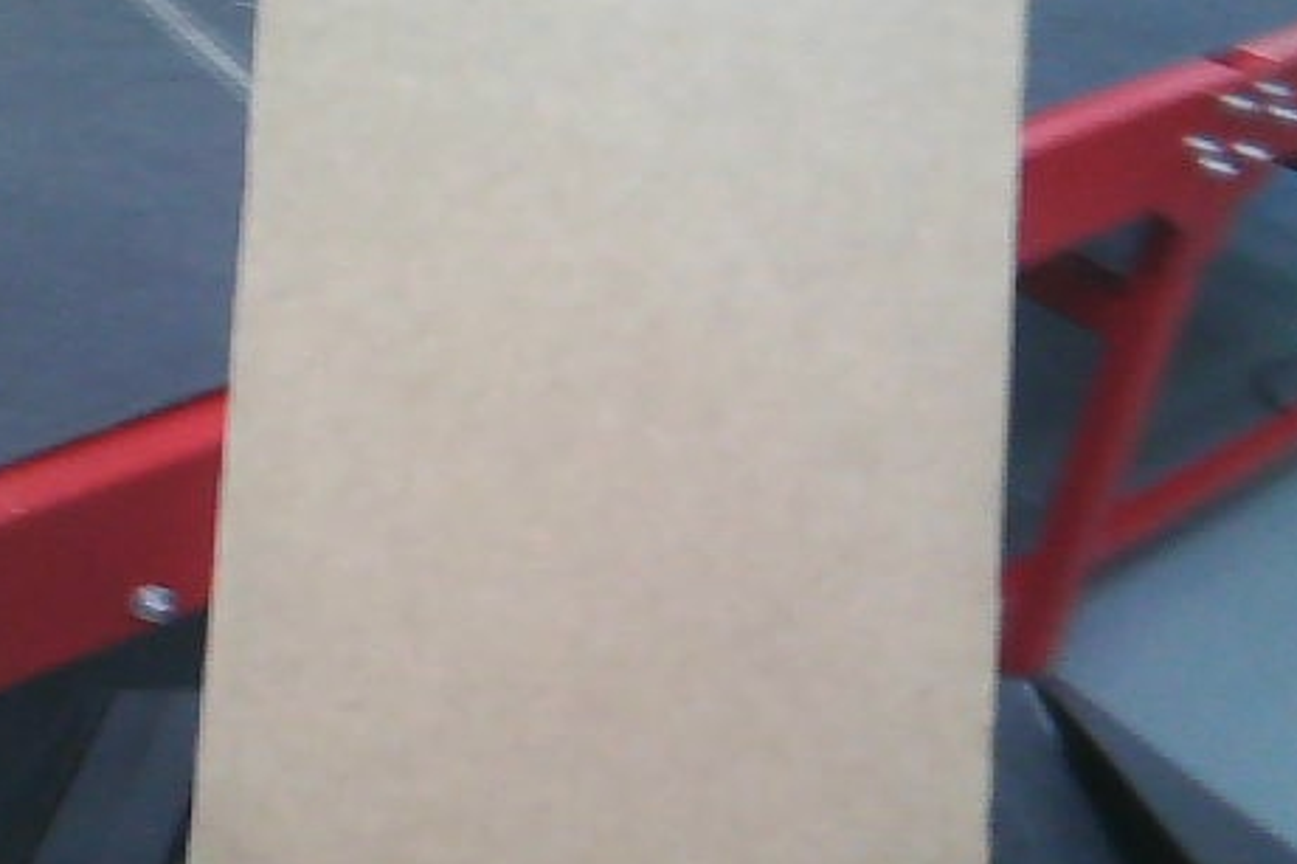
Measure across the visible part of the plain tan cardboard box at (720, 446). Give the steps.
Actual span ≈ 5.0 cm
Endpoints: (231, 426), (1001, 458)
Span in pixels = sqrt((1001 - 231)^2 + (458 - 426)^2) = 771 px
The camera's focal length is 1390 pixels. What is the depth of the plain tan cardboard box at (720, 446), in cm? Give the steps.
Distance from the camera = focal length * actual span / span in pixels = 1390 * 5.0 / 771 = 9.0 cm
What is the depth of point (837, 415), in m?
0.089
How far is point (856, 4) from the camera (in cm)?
9.1
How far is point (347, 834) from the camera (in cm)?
8.8
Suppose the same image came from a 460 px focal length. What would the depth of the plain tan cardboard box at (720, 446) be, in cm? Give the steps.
Distance from the camera = focal length * actual span / span in pixels = 460 * 5.0 / 771 = 3.0 cm
